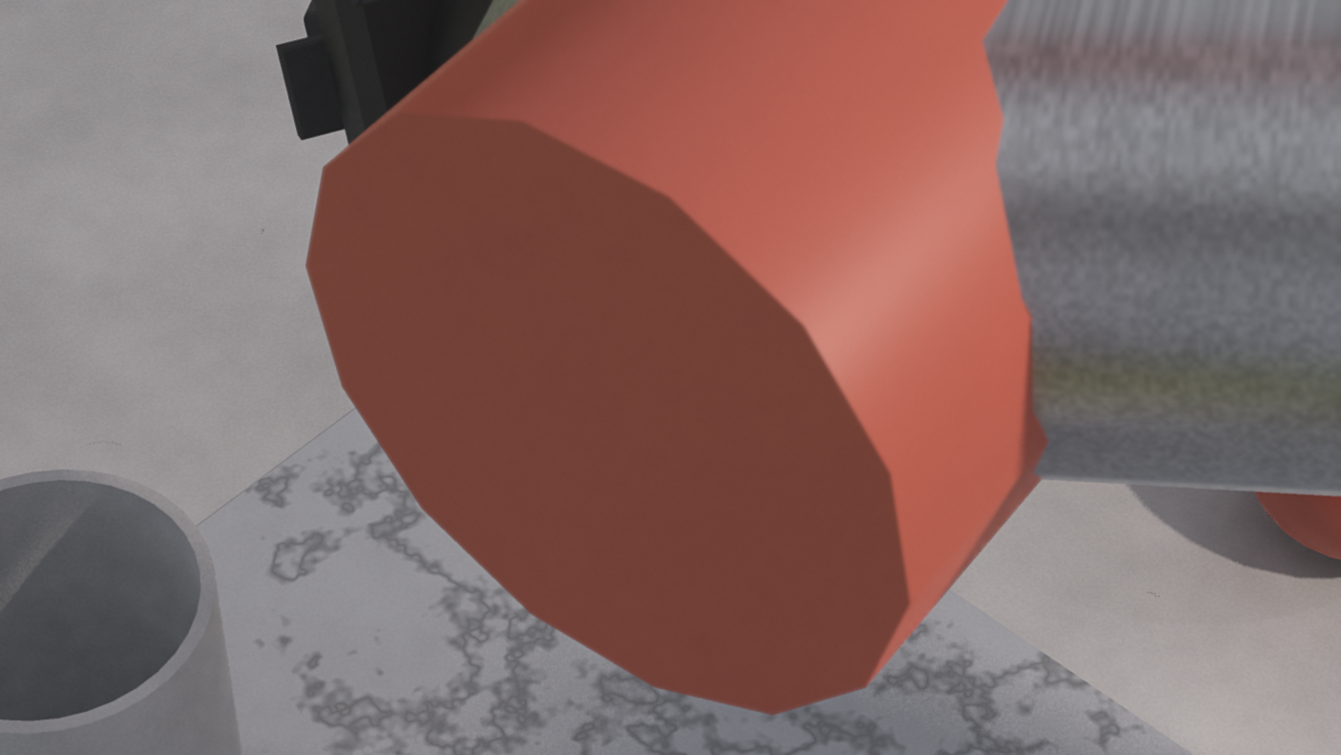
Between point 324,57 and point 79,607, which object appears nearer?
point 324,57

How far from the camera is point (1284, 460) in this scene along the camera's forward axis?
397 mm

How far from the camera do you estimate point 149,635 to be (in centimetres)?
66.7

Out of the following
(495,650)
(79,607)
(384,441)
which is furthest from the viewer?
(495,650)

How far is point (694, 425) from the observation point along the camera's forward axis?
391 millimetres

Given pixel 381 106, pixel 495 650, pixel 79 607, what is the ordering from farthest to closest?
pixel 495 650
pixel 79 607
pixel 381 106

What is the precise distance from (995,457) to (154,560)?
29.5cm

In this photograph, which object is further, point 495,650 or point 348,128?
point 495,650

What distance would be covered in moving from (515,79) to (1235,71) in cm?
9.2

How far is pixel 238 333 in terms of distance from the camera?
0.786 metres

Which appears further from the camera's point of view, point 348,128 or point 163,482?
point 163,482

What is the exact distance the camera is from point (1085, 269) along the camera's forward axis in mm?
386

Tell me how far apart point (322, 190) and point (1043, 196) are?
9.9 cm

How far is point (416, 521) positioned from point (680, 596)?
33.0 centimetres

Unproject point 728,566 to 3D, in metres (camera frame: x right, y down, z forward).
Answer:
(0.008, 0.026, 0.406)

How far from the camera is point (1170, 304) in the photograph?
383 millimetres

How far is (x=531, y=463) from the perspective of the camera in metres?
0.420

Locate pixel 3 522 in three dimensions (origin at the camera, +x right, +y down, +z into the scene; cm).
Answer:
(-14.2, 3.1, 63.7)

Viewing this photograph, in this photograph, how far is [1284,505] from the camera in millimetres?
716

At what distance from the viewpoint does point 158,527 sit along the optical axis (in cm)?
63.3

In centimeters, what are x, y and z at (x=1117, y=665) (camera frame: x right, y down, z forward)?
(10.7, 6.9, 71.5)

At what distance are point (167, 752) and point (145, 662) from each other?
68 mm

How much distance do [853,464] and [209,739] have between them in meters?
0.284
